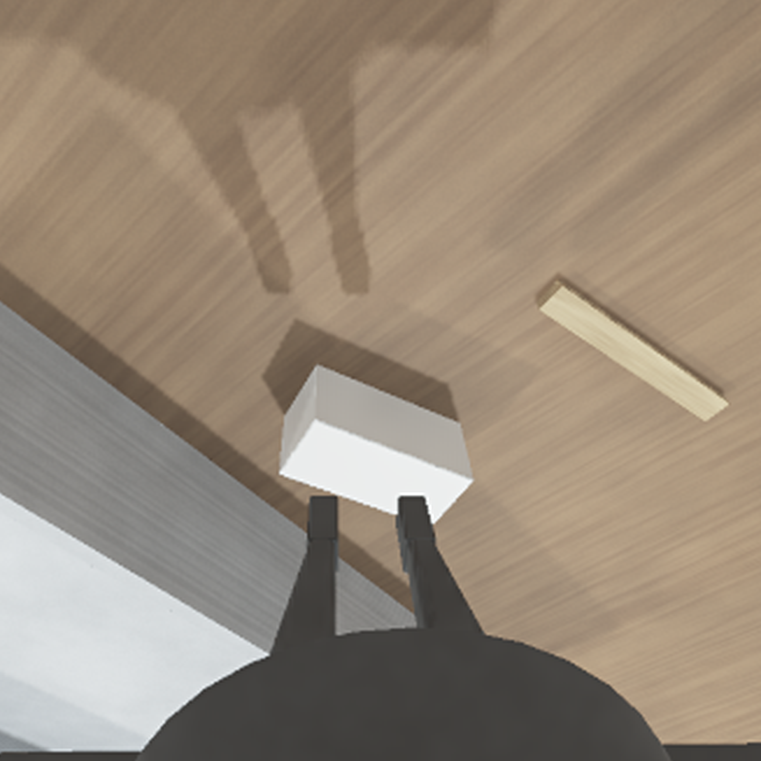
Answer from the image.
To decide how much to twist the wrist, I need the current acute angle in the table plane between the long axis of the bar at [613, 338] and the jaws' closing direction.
34°

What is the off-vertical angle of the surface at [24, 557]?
90°

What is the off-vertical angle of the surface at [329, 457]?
90°

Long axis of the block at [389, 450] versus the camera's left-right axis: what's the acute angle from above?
30°

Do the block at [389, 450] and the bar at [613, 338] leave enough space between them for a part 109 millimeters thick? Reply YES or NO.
NO

